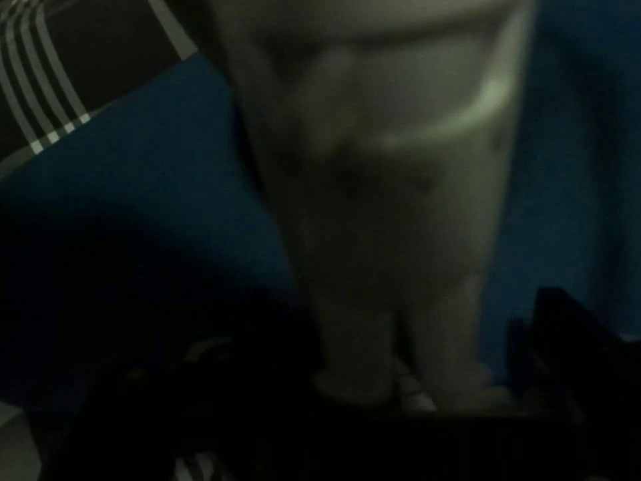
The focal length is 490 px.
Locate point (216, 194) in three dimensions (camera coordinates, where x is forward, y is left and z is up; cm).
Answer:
(21.6, 4.6, 2.0)

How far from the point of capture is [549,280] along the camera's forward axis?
0.632 ft

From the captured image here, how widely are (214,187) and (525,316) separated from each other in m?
0.140

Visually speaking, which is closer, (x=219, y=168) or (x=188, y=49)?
(x=219, y=168)

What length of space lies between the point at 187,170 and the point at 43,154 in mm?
77

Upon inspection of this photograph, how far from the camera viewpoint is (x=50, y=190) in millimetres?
227

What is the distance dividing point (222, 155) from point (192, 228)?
0.036 meters

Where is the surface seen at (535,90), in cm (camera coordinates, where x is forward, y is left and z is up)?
(21.5, -9.3, 6.5)

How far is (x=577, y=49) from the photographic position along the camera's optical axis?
0.719 feet

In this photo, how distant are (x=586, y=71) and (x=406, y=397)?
16.0 cm

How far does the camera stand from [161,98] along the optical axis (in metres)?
0.234

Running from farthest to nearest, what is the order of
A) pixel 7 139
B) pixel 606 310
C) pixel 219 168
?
pixel 7 139 → pixel 219 168 → pixel 606 310

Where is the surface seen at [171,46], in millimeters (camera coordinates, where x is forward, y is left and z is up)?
(277, 84, 110)

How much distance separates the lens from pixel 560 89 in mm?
214

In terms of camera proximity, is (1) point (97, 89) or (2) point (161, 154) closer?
(2) point (161, 154)

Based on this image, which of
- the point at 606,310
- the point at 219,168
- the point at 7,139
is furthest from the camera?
the point at 7,139

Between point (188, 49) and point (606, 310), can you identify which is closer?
point (606, 310)

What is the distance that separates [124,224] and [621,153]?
214 mm

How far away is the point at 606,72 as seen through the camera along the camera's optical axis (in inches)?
8.45

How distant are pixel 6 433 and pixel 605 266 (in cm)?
26.8

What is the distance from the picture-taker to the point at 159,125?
0.230 m

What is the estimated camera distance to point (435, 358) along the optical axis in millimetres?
190

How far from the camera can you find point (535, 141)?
0.683 ft
